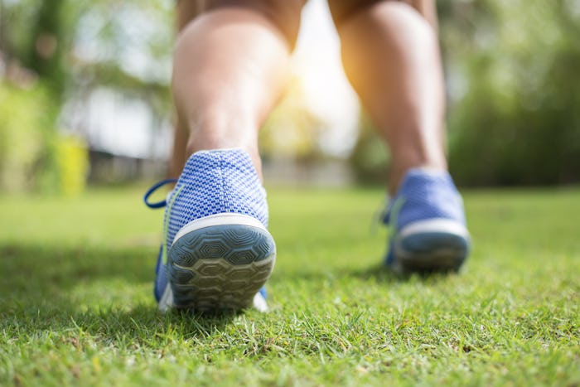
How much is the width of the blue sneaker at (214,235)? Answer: about 8.6 centimeters
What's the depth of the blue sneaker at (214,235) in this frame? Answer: about 56.4 centimeters
